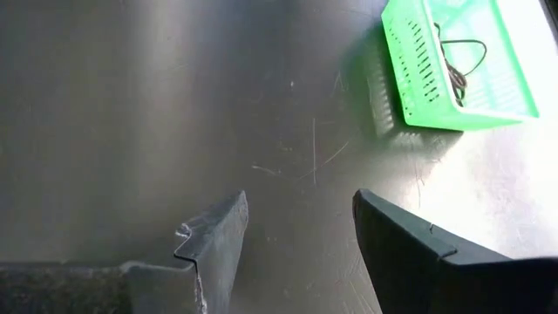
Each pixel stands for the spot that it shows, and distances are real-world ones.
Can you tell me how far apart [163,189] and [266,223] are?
6.8 cm

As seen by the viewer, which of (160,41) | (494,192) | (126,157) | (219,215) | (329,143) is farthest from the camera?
(494,192)

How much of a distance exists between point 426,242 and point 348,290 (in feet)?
0.49

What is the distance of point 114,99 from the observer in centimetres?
17.3

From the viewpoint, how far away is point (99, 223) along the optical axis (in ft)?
0.50

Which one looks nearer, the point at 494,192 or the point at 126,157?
the point at 126,157

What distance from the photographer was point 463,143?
0.29 m

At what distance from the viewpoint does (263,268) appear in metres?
0.18

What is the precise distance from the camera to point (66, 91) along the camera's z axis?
0.16m

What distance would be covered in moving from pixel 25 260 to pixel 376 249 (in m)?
0.16

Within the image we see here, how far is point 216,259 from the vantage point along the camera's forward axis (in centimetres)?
6.8

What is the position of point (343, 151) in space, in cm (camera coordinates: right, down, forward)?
(5.2, -0.5, 22.6)

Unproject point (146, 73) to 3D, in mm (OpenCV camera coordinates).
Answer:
(-87, -55, 184)

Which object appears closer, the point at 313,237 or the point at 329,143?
the point at 313,237

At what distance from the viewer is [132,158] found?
16.7 centimetres

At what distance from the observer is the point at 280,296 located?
0.580 feet

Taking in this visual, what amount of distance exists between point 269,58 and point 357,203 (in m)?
0.16
